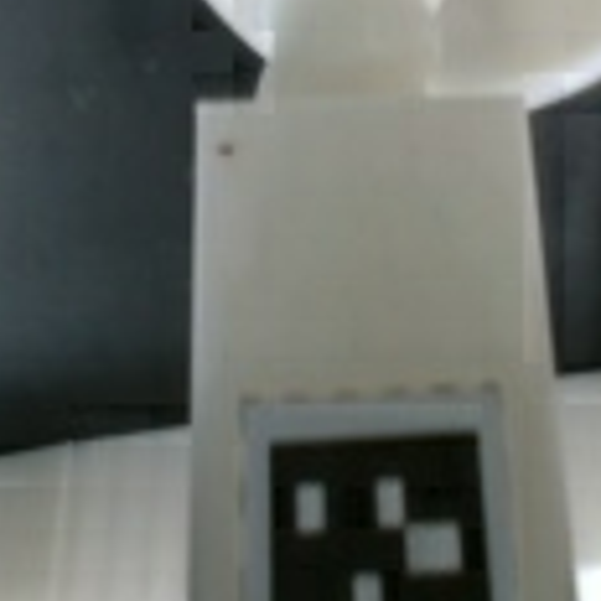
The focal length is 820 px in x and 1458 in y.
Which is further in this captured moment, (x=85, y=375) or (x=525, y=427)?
(x=85, y=375)

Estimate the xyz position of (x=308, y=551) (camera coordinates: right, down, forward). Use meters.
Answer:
(0.001, 0.013, 0.077)

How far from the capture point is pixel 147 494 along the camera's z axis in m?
0.21

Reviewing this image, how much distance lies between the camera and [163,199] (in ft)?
0.58

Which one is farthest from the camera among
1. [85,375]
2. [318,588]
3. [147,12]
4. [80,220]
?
[85,375]

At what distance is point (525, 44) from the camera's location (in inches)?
5.76

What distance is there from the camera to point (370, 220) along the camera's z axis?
0.272 feet

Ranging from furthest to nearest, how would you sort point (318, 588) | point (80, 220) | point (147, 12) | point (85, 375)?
point (85, 375), point (80, 220), point (147, 12), point (318, 588)

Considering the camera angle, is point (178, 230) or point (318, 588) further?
point (178, 230)

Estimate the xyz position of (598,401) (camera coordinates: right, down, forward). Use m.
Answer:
(0.074, 0.014, 0.201)

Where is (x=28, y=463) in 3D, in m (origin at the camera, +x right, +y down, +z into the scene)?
(-0.072, 0.024, 0.219)

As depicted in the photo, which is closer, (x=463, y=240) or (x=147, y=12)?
(x=463, y=240)

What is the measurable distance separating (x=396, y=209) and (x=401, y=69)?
0.037 feet

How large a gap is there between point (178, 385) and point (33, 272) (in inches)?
1.53

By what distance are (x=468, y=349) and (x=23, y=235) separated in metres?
0.13

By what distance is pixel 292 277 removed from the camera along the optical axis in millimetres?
82

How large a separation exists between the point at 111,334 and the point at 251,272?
0.406 ft

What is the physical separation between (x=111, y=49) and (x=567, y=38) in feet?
0.28

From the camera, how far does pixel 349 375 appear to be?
3.15 inches

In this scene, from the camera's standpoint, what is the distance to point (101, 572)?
20.4 cm

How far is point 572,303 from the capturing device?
192 millimetres

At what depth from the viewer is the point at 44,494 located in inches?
8.44

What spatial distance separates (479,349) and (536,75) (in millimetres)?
75
